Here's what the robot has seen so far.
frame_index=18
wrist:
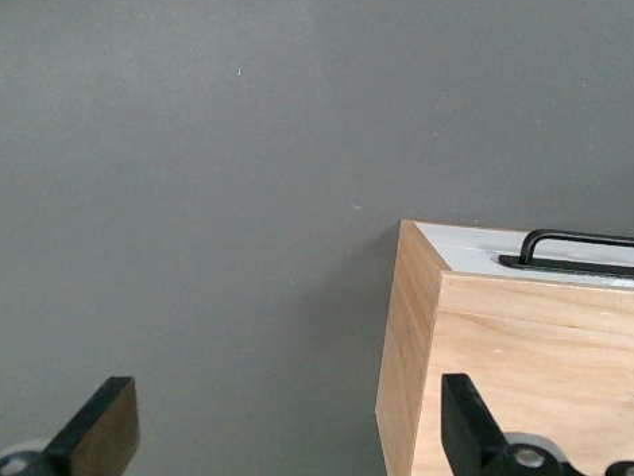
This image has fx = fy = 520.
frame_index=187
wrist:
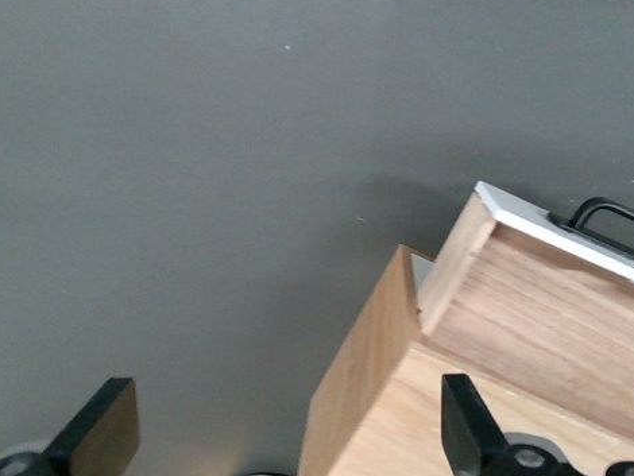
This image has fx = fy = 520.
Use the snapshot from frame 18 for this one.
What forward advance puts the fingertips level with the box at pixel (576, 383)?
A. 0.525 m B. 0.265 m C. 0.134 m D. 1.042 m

B

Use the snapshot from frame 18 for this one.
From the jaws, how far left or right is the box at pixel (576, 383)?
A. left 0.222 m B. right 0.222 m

B

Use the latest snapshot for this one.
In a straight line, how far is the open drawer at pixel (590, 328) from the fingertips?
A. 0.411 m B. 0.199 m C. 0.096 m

A

